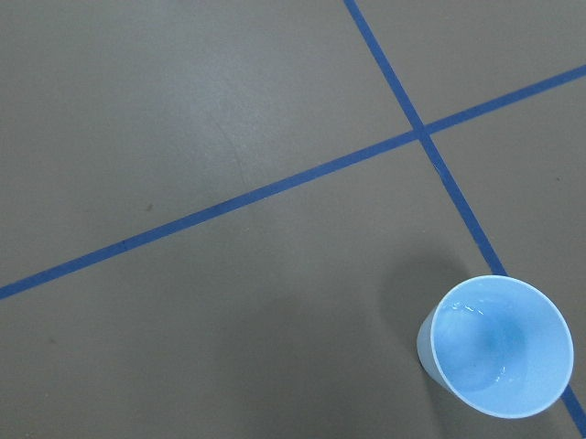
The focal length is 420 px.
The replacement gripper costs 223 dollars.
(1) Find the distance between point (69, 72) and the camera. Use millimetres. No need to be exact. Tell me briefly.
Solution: I'd estimate 403 mm.
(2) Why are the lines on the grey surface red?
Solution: They're blue, not red.
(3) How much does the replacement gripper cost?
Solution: 223 dollars
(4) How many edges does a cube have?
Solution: A cube has twelve edges.
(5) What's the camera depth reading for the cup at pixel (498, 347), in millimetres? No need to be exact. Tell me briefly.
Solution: 288 mm.
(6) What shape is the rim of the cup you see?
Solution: Round
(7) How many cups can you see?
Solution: There is one cup.
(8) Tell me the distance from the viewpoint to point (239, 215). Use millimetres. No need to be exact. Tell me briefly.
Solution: About 344 mm from the camera.
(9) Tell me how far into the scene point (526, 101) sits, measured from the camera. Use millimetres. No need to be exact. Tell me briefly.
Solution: Roughly 380 mm from the viewpoint.
